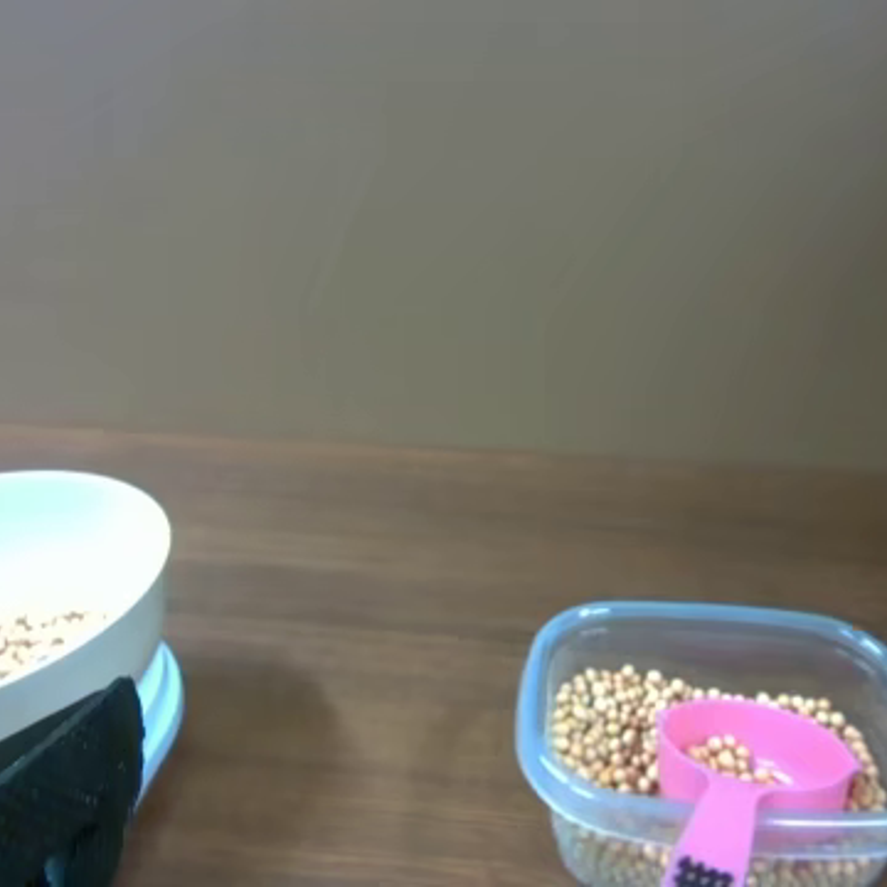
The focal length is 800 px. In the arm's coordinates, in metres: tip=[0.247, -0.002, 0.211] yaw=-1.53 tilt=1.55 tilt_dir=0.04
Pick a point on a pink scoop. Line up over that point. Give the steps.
Pink scoop: at (792, 742)
Spot straight below the gripper: below the image
Offset right in the image ≈ 0.115 m
Offset up in the image ≈ 0.178 m
Image right, in the arm's axes = (cos(yaw), sin(yaw)) = (cos(-1.53), sin(-1.53)) = (0.041, -0.999)
Image up, in the arm's axes = (-sin(yaw), cos(yaw)) = (0.999, 0.041)
Move = offset right · image right + offset up · image up = 0.115 · (0.041, -0.999) + 0.178 · (0.999, 0.041) = (0.183, -0.108) m
Target = tip + move = (0.247, -0.002) + (0.183, -0.108) = (0.430, -0.110) m
Distance to move = √(0.183² + (-0.108)²) = 0.212 m
Lined up before moving (within 0.02 m)? 0.212 ≥ 0.02, so no
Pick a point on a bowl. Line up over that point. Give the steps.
Bowl: at (25, 540)
Spot straight below the gripper: below the image
Offset right in the image ≈ -0.246 m
Offset up in the image ≈ 0.258 m
Image right, in the arm's axes = (cos(yaw), sin(yaw)) = (cos(-1.53), sin(-1.53)) = (0.041, -0.999)
Image up, in the arm's axes = (-sin(yaw), cos(yaw)) = (0.999, 0.041)
Move = offset right · image right + offset up · image up = -0.246 · (0.041, -0.999) + 0.258 · (0.999, 0.041) = (0.248, 0.256) m
Target = tip + move = (0.247, -0.002) + (0.248, 0.256) = (0.495, 0.254) m
Distance to move = √(0.248² + 0.256²) = 0.356 m
Lined up before moving (within 0.02 m)? 0.356 ≥ 0.02, so no
